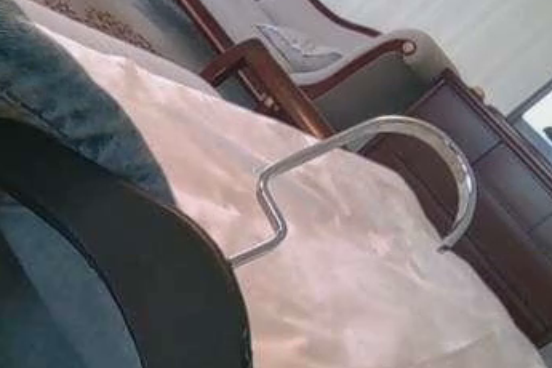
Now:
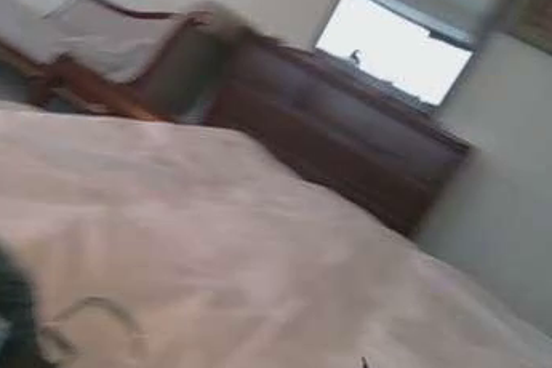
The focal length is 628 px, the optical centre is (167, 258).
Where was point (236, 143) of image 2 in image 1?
[392, 186]
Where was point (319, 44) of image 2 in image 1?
[526, 114]
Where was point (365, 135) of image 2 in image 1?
[533, 222]
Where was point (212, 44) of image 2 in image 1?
[405, 75]
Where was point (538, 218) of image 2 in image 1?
out of view
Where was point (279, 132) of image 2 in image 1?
[441, 186]
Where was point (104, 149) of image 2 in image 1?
[259, 153]
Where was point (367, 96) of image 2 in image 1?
out of view
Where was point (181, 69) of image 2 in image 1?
[365, 91]
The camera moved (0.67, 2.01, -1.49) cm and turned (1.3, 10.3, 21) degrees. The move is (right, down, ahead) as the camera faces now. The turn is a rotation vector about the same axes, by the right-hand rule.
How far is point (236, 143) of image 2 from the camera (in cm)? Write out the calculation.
Same point in image 1: (392, 186)
Lens distortion: small
With the camera's turn undone = (392, 186) rotated by (-1.3, -10.3, -21) degrees = (237, 150)
Shift in y = 150 - 143 = 7 px, too small to triangulate
Estimated depth ≈ 130.8 cm
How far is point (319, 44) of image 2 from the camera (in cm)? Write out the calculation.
Same point in image 1: (526, 114)
Lens distortion: small
With the camera's turn undone = (526, 114) rotated by (-1.3, -10.3, -21) degrees = (325, 48)
Shift in x = 325 - 319 = 6 px, too small to triangulate
Estimated depth ≈ 319.5 cm
